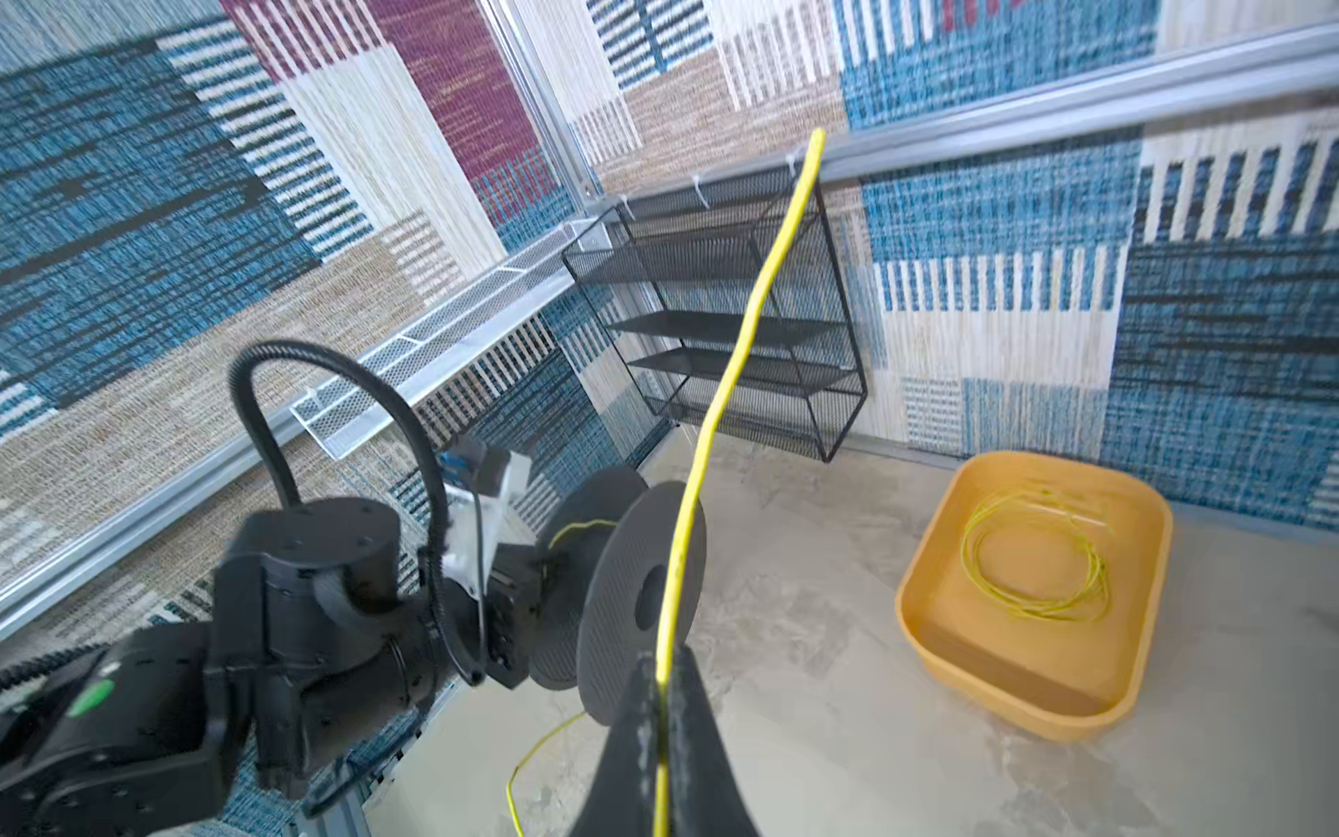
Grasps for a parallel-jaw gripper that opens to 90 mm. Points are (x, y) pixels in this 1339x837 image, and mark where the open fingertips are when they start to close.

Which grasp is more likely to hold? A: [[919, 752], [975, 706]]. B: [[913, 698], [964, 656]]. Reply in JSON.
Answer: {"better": "B", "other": "finger_hits_object"}

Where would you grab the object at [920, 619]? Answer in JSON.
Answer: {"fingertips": [[1128, 580], [1175, 593]]}

